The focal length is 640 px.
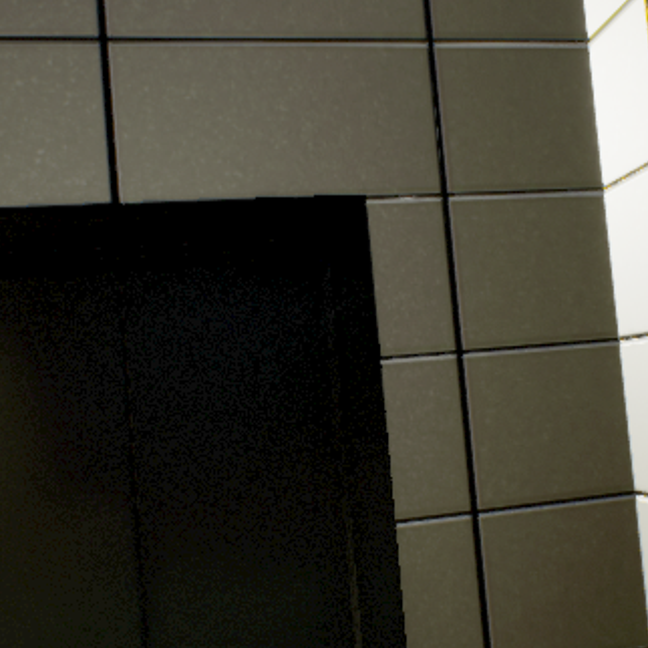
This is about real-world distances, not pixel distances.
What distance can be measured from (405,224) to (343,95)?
1.46ft

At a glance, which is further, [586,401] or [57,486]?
[586,401]

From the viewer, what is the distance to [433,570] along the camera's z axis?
1918mm

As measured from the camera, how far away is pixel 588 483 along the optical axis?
2.02 meters

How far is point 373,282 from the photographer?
1.97 meters

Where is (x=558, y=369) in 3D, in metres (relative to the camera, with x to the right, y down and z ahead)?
(0.76, 0.15, 2.05)

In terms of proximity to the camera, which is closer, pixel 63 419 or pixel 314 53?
pixel 63 419

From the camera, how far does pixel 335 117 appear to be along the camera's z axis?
2045 millimetres

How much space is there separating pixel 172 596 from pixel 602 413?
1.48m

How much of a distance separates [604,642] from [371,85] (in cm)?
191

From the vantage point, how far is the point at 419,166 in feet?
6.78

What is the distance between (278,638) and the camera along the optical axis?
76.4 inches

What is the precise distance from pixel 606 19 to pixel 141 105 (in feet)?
4.85

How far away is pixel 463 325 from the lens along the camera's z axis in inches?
79.7

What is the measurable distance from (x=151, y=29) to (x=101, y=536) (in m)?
1.52

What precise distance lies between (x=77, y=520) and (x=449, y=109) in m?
1.72

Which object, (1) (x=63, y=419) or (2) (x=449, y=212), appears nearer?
(1) (x=63, y=419)

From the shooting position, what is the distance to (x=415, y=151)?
6.79 feet

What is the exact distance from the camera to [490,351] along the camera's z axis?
203 cm

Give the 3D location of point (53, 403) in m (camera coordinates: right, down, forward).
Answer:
(-0.81, 0.24, 1.93)

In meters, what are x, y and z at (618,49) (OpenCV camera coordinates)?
(0.92, -0.84, 2.04)
